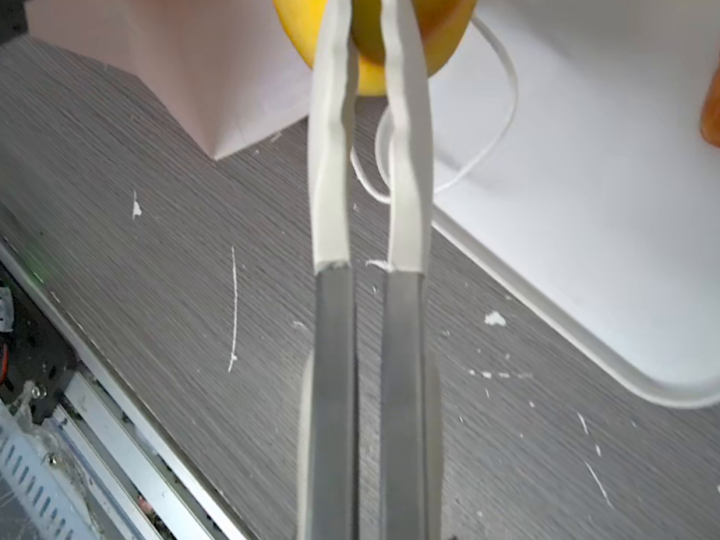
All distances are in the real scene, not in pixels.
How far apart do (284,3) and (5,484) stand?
440 millimetres

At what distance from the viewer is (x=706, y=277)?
24.1 cm

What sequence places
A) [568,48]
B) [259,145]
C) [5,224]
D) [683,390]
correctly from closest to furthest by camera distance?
[683,390], [568,48], [259,145], [5,224]

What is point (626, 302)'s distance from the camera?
0.254 meters

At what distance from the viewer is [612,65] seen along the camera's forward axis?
0.268 metres

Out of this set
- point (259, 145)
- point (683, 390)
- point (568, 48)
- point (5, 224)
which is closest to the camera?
point (683, 390)

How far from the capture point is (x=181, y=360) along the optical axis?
37.0 centimetres

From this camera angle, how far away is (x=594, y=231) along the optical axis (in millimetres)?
264

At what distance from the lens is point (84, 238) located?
1.392 feet

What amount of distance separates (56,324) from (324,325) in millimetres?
410

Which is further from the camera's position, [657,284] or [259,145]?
[259,145]

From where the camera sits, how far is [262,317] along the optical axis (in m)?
0.346

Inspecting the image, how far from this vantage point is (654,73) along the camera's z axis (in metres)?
0.260

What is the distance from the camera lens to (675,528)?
0.780ft

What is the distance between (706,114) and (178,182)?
1.080ft

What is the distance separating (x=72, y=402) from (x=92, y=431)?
0.029 m

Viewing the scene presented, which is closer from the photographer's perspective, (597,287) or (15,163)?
(597,287)

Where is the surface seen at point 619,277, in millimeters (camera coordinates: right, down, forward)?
(129, 4, 257)

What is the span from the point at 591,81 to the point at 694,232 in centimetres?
8.9

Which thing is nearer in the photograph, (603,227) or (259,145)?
(603,227)

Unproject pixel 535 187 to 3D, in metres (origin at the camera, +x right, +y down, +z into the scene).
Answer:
(0.094, -0.041, 0.279)

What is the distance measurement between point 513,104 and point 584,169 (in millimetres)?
52

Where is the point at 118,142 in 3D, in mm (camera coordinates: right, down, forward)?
(-190, -93, 419)
